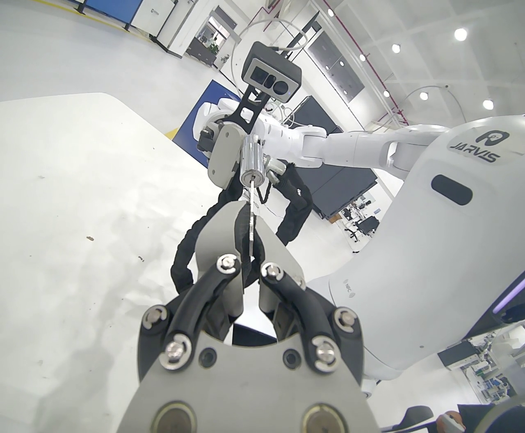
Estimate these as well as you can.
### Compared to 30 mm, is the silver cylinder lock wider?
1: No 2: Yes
1: No

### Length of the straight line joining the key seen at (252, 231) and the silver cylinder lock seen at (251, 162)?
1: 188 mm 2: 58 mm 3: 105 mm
2: 58 mm

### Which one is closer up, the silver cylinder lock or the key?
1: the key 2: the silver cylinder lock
1: the key

